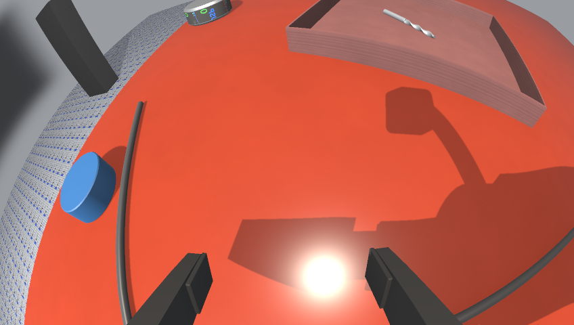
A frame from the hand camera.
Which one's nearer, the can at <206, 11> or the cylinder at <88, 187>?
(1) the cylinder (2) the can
(1)
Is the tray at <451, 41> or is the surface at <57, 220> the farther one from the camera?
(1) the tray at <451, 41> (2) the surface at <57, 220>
(1)
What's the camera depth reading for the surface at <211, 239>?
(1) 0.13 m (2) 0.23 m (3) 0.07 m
(1)
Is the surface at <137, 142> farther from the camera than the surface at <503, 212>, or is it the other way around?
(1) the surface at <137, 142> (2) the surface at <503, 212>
(1)
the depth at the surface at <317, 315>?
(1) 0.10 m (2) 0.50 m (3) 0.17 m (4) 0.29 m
(1)
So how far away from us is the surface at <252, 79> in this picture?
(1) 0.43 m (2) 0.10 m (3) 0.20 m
(3)
